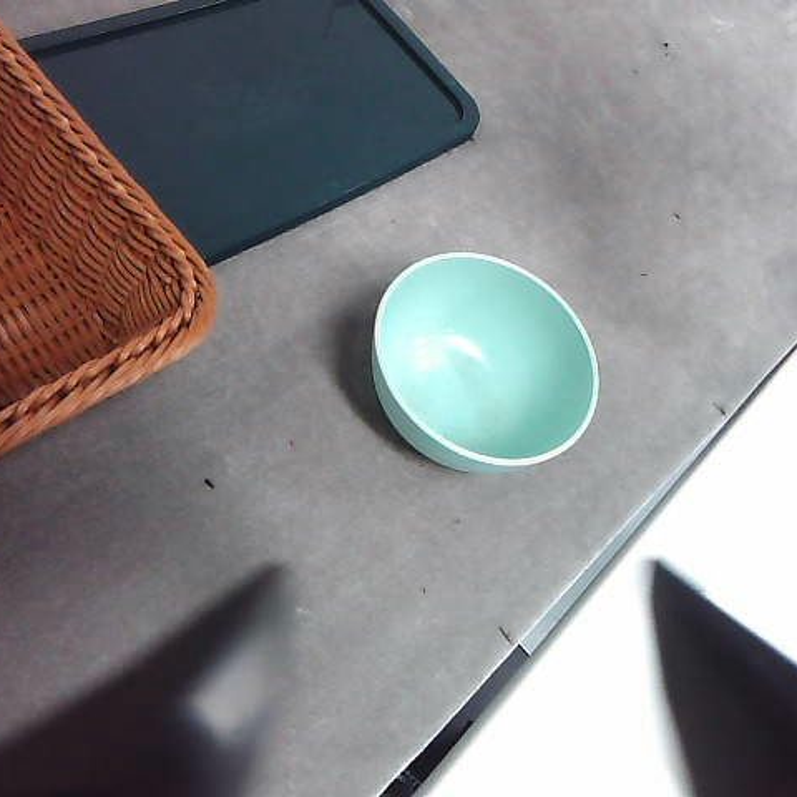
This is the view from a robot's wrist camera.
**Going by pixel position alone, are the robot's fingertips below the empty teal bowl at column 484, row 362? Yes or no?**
yes

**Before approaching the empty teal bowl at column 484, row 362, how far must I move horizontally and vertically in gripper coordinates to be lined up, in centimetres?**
right: 0.8cm, then down: 6.1cm

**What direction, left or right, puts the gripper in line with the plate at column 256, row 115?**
left

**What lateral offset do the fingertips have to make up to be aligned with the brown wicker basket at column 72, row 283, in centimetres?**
left: 18.6cm

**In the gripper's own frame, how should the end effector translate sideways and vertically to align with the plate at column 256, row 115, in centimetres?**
left: 12.7cm, then up: 7.2cm

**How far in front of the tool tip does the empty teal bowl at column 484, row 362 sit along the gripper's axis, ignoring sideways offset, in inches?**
~12.2in

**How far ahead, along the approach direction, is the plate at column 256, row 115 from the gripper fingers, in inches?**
~14.8in

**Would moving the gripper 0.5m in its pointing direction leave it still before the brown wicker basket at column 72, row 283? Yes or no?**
no

